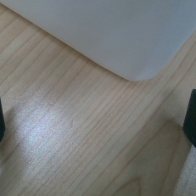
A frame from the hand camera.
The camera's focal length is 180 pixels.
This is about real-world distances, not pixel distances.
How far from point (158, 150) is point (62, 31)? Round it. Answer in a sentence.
A straight line from point (62, 31) to point (158, 150) would be 9cm long.
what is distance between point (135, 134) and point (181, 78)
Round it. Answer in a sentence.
The vector from point (135, 134) to point (181, 78) has a length of 5cm.
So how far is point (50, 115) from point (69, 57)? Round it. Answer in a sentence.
Measured in 3D, the distance from point (50, 115) to point (69, 57) is 4cm.
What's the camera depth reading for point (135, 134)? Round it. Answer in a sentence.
In this image, the depth of point (135, 134) is roughly 10cm.
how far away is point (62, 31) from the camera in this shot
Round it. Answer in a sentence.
In camera coordinates, point (62, 31) has a depth of 11cm.
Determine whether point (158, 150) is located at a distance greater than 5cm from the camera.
yes
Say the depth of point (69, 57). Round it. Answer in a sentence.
Looking through the camera, point (69, 57) is about 12cm away.
